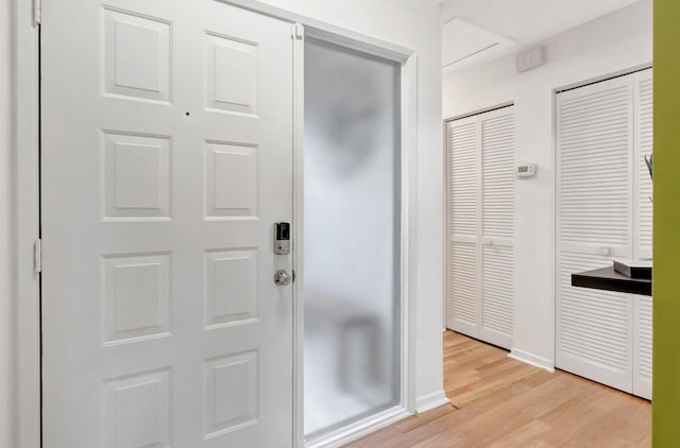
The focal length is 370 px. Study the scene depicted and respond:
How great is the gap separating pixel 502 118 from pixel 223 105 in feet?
8.20

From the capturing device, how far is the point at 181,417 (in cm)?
146

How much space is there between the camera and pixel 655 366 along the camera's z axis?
1.59 feet

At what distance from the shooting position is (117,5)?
52.6 inches

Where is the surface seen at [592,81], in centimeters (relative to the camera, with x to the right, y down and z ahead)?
(174, -99, 254)

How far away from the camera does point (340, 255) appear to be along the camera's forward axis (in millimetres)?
1913

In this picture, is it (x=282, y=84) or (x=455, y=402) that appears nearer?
(x=282, y=84)

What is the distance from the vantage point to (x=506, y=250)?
10.3 feet

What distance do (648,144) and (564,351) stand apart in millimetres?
1518

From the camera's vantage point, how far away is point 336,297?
1.90 metres

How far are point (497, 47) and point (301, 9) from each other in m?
1.88

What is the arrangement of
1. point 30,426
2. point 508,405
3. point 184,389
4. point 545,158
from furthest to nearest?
point 545,158 > point 508,405 > point 184,389 > point 30,426

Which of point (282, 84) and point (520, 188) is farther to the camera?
point (520, 188)

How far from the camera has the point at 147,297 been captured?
1.40m

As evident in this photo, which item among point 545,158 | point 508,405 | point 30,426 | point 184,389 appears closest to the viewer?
point 30,426

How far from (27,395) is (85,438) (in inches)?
10.1

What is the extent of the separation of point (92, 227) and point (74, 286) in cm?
21

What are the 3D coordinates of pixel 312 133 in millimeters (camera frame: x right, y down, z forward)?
(-133, -445, 1803)

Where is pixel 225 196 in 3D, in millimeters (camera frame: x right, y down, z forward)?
(-481, -114, 1552)

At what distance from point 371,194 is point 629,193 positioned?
1722 mm

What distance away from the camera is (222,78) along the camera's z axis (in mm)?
1531

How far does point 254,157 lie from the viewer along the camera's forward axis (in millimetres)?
1611

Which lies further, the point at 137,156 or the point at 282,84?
the point at 282,84
